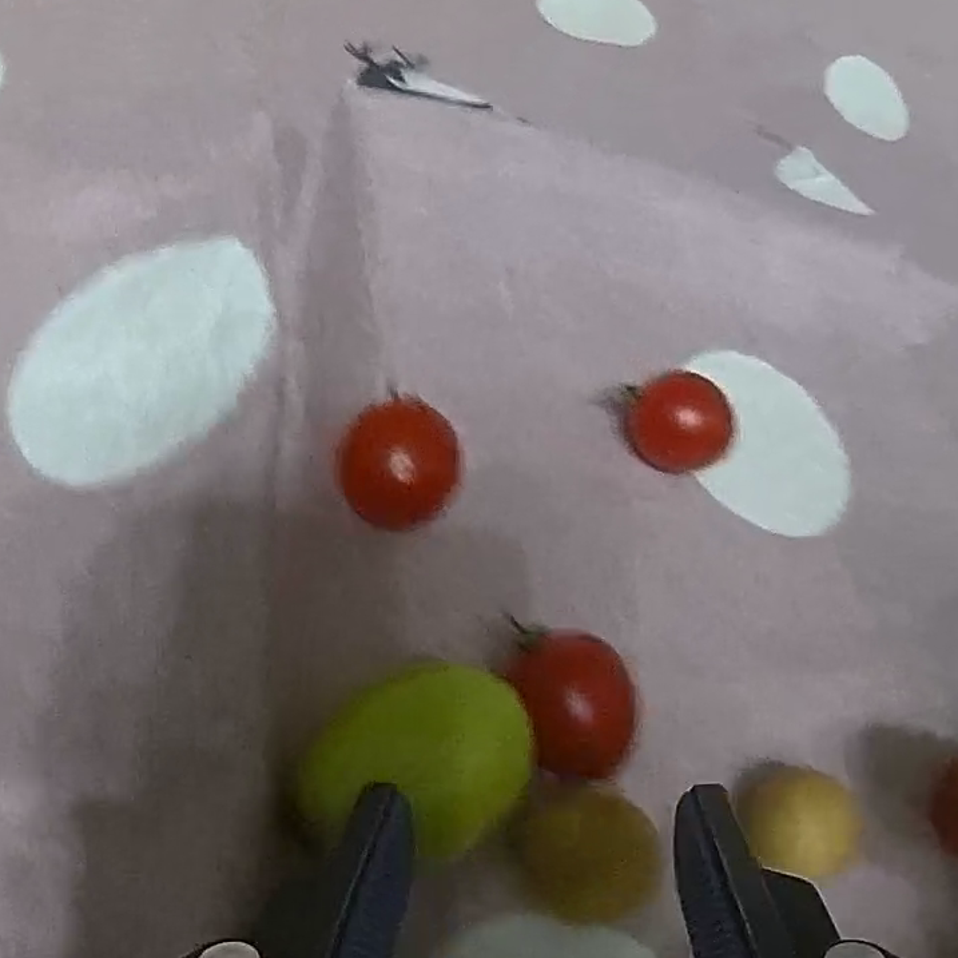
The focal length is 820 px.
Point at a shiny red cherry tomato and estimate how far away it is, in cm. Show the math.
Position in the image: (579, 704)
Edge pixels: (552, 631), (606, 779)
Span in the image = sqrt((606 - 552)^2 + (779 - 631)^2) = 158 px
Real span ≈ 3.2 cm
Depth = focal length * real span / span in the image = 820 * 3.2 / 158 = 16.6 cm
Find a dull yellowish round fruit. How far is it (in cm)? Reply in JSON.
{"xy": [592, 851], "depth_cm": 14.7}
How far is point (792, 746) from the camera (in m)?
0.198
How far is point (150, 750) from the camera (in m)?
0.119
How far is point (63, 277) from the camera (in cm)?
17.4
